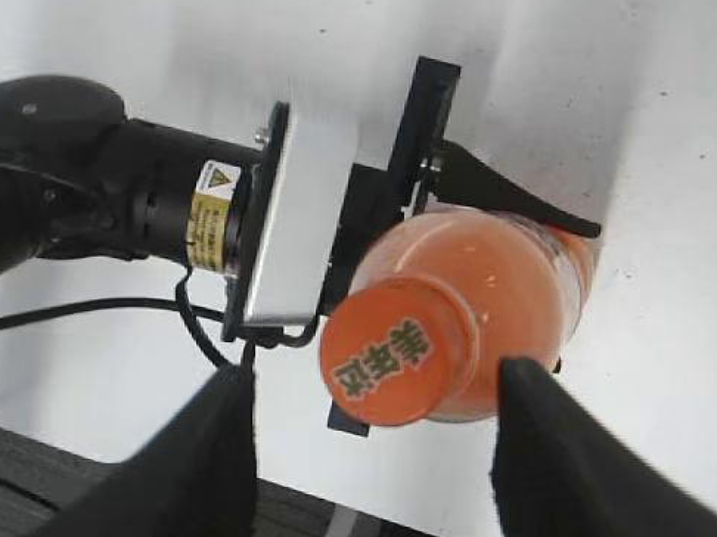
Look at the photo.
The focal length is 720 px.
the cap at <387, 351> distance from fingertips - 1.0 in.
